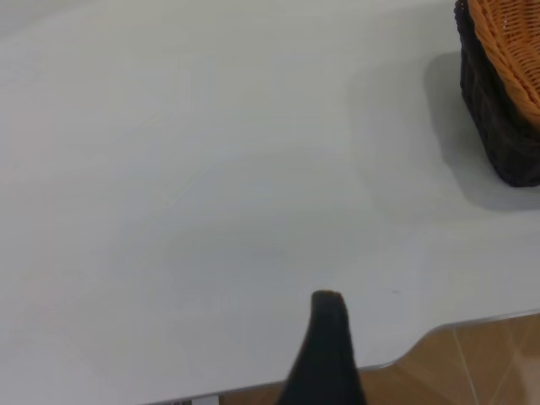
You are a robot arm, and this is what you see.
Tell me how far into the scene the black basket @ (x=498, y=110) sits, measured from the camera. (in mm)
Roughly 450 mm.
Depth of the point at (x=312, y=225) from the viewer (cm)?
Roughly 52.2 cm.
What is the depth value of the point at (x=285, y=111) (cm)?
Roughly 58.4 cm.
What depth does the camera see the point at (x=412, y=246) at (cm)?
Roughly 50.6 cm.
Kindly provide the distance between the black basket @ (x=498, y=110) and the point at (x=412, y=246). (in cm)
Roughly 14.7 cm.
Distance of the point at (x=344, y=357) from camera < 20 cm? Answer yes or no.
Yes.
